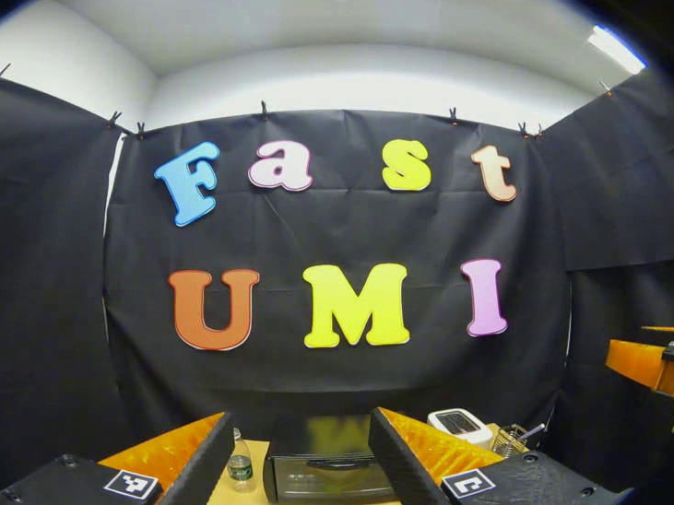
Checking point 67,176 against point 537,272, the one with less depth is point 67,176.
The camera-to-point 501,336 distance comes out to 88.2 cm.
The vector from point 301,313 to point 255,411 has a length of 39.7 cm.
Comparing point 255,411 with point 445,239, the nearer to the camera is point 255,411.
